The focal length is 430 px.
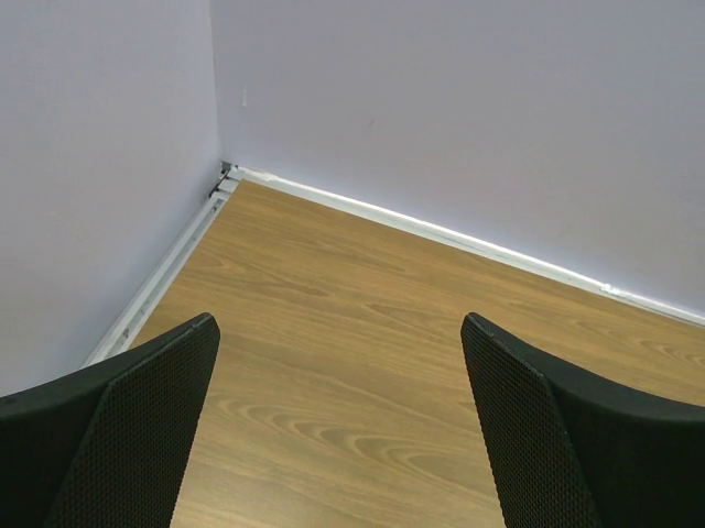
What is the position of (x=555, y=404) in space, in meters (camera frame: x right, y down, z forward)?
(0.038, 0.025, 0.081)

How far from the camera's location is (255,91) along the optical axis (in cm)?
56.6

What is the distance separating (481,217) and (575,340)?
209 mm

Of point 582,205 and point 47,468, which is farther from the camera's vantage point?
point 582,205

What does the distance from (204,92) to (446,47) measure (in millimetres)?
307

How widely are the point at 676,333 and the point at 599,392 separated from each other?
67.3cm

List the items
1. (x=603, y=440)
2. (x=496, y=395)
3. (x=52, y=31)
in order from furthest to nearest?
(x=52, y=31) > (x=496, y=395) > (x=603, y=440)

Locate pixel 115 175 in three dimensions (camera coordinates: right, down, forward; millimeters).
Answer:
(-241, -94, 430)

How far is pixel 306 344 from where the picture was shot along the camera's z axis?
0.491 m

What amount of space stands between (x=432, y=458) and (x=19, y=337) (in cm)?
40.1

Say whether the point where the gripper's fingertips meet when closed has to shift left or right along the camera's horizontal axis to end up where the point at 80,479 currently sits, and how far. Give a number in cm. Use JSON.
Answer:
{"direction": "left", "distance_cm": 4.3}

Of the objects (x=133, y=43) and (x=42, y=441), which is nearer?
(x=42, y=441)

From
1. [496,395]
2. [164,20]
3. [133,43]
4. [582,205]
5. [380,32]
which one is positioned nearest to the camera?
[496,395]

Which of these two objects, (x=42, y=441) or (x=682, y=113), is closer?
(x=42, y=441)

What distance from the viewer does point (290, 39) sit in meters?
0.503

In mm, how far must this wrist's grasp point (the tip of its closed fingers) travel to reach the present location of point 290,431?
320

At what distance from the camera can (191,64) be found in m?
0.500

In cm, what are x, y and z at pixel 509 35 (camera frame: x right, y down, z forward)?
(16.0, -24.2, 44.2)

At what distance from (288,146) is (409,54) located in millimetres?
219

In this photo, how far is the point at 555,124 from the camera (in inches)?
19.60

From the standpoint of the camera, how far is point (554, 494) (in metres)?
0.081

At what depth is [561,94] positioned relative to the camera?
47.1 cm

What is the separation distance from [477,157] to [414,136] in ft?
0.280

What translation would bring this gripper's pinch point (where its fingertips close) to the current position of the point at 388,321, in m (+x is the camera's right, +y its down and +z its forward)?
(0.047, 0.046, 0.381)

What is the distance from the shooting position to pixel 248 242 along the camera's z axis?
1.852ft

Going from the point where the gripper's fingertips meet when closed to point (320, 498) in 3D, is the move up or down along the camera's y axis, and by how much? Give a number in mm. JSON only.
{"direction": "down", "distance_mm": 194}

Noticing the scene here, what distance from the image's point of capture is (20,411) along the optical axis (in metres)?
0.068
